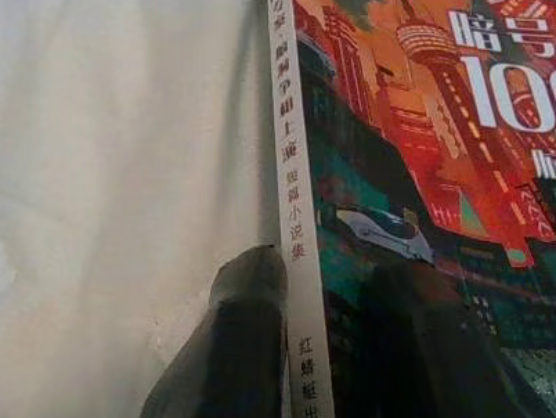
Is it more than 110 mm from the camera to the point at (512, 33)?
yes
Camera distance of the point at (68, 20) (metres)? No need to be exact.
0.16 m or so.
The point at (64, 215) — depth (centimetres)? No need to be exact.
About 13 cm from the camera.
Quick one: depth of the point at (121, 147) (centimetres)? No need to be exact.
Somewhere near 14 cm.
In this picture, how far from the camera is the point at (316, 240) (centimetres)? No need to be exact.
About 10 cm from the camera.
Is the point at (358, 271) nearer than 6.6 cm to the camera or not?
no
